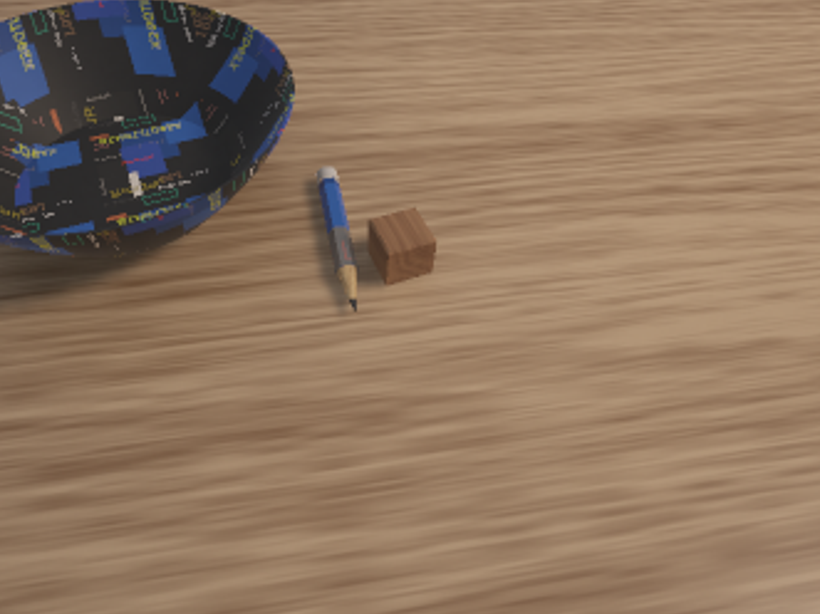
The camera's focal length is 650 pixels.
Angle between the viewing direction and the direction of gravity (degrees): 37 deg
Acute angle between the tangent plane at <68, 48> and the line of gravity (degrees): 33 deg
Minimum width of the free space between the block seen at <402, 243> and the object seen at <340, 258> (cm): 0.7 centimetres
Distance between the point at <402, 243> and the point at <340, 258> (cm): 3.0 centimetres
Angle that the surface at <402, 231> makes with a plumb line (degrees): 90 deg
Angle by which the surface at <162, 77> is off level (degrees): 52 deg
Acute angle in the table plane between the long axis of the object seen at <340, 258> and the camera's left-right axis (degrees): 77 deg
